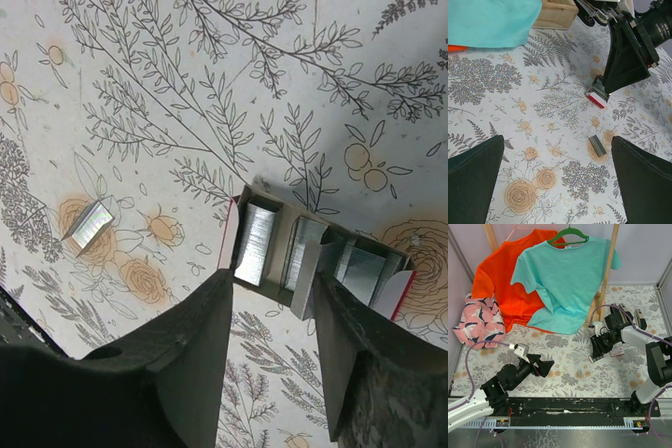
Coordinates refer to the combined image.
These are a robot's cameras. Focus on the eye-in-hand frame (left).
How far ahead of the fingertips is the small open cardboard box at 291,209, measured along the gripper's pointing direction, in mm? 25 millimetres
